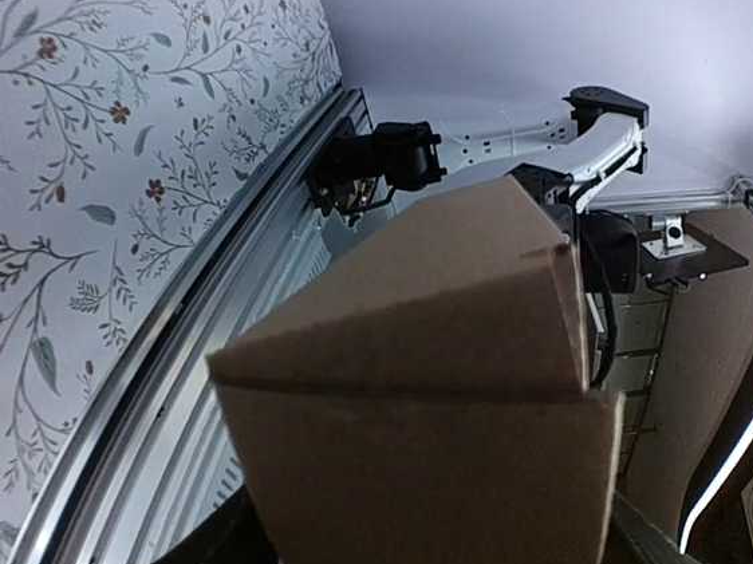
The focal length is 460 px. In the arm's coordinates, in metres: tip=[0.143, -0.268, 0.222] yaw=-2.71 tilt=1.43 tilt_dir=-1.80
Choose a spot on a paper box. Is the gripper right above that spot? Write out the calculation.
Paper box: at (429, 394)
Going straight down, the gripper lands: left of the picture
Offset right in the picture ≈ -0.049 m, after correcting for the viewing angle (in raw pixels, the point is right of the landing spot)
Offset up in the picture ≈ 0.016 m
Picture right, in the arm's axes = (cos(yaw), sin(yaw)) = (cos(-2.71), sin(-2.71)) = (-0.908, -0.418)
Picture up, in the arm's axes = (-sin(yaw), cos(yaw)) = (0.418, -0.908)
Move = offset right × picture right + offset up × picture up = -0.049 × (-0.908, -0.418) + 0.016 × (0.418, -0.908) = (0.051, 0.006) m
New position = tip + move = (0.143, -0.268) + (0.051, 0.006) = (0.194, -0.262) m
Distance to move = √(0.051² + 0.006²) = 0.051 m
Lined up (within 0.02 m)? 0.051 ≥ 0.02, so no
